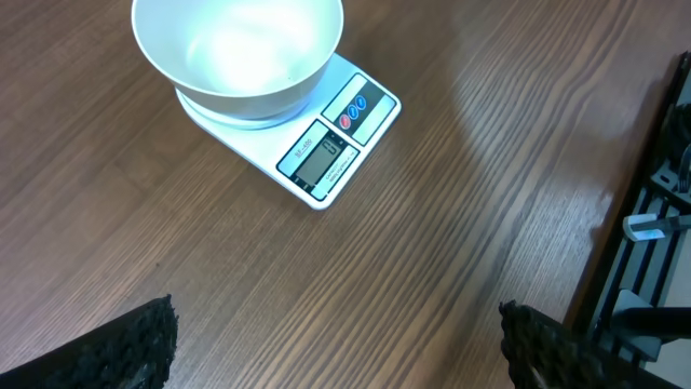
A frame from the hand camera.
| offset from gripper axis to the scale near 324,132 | left by 2.1 cm, then down by 2.5 cm |
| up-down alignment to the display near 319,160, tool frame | down by 4.7 cm |
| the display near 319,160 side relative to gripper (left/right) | left |
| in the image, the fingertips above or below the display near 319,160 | below |
